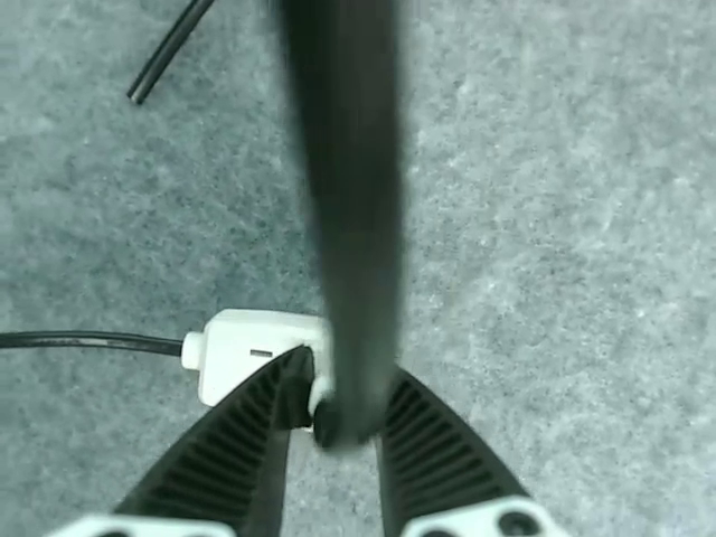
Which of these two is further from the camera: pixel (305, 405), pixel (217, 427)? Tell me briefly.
Pixel (305, 405) lies farther out.

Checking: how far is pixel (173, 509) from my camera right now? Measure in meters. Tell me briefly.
The camera is 0.078 meters from pixel (173, 509).

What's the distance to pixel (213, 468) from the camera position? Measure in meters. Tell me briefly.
Pixel (213, 468) sits about 0.087 meters away.

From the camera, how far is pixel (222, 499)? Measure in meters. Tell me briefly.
It's roughly 0.082 meters from the lens.

